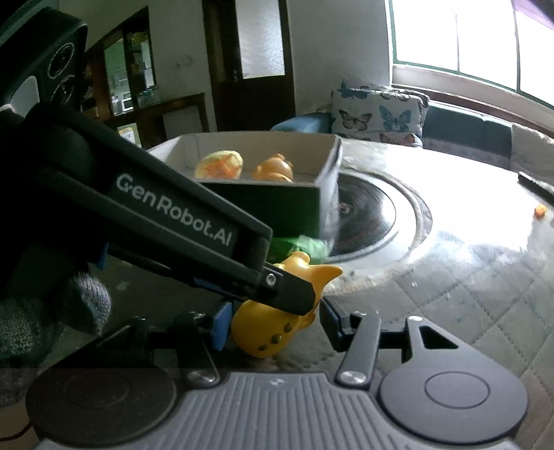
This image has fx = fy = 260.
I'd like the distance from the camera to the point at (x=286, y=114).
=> 2.161 meters
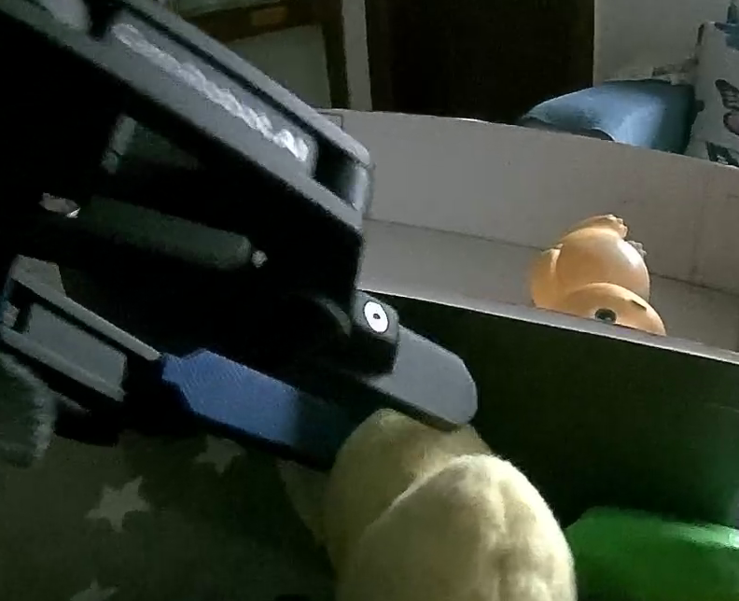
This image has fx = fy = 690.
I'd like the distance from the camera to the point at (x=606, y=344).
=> 0.168 meters
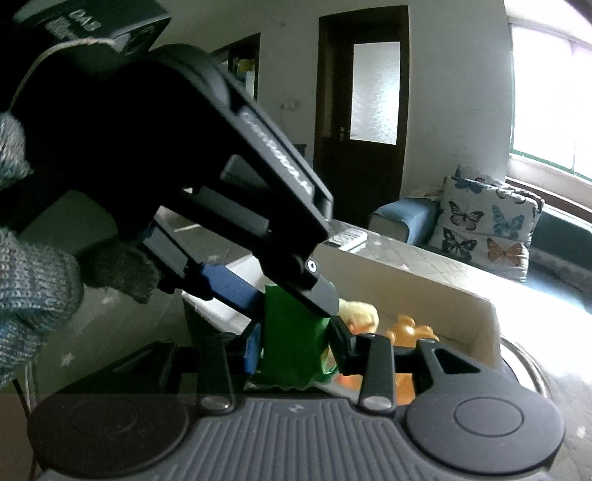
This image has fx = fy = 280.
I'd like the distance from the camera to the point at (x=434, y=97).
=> 1.517 meters
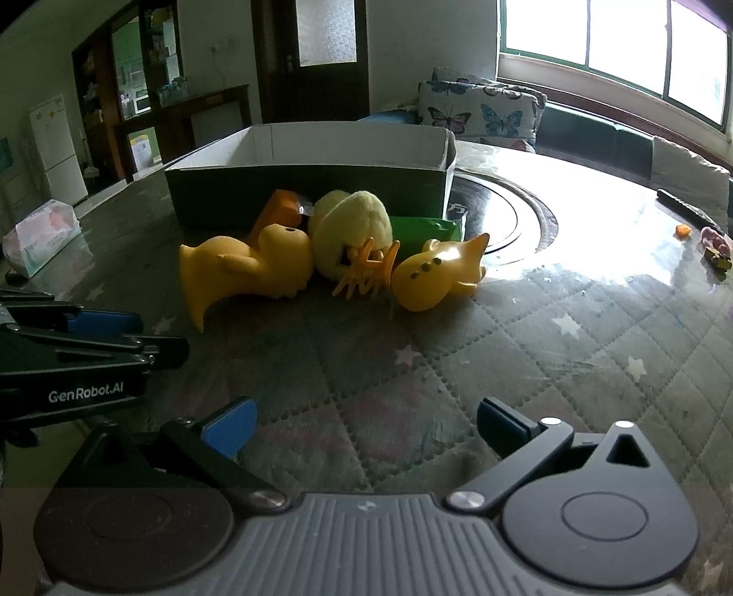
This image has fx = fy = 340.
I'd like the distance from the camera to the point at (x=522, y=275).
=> 0.248 meters
